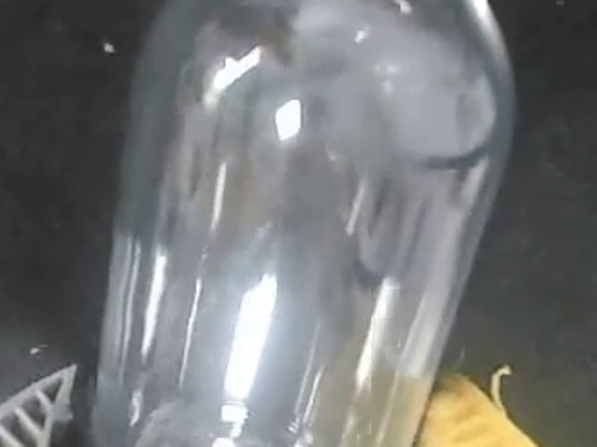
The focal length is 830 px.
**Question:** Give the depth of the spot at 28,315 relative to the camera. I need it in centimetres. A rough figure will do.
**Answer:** 12 cm.

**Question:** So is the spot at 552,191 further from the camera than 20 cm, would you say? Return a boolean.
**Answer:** False

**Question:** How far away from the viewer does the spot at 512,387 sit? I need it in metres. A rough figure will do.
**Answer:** 0.15 m.

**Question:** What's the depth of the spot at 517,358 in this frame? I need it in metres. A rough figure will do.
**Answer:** 0.14 m.

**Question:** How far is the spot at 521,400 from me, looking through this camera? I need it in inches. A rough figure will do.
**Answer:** 6 in.

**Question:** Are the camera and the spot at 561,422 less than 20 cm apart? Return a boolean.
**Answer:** True

